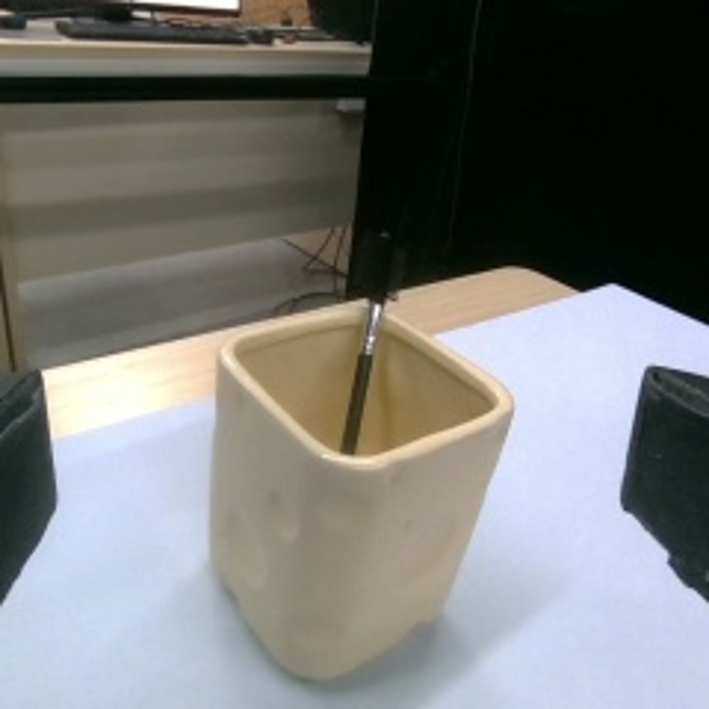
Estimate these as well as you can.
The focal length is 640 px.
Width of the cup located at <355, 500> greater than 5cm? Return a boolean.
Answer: true
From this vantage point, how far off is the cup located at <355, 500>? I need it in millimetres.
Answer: 181mm from the camera.
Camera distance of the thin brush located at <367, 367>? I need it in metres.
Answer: I'd estimate 0.249m.
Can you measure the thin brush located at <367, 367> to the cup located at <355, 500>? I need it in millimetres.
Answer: Roughly 78mm in a straight line.
